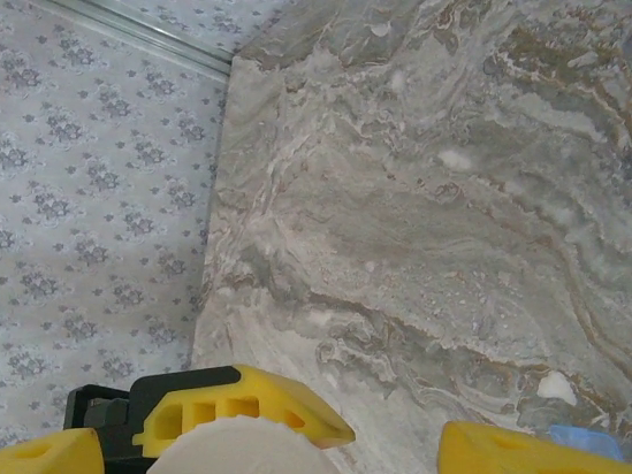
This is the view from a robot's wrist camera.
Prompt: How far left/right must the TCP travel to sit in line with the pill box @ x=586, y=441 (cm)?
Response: right: 17.5 centimeters

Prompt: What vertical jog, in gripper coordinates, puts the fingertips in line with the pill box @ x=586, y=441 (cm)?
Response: down: 11.3 centimeters

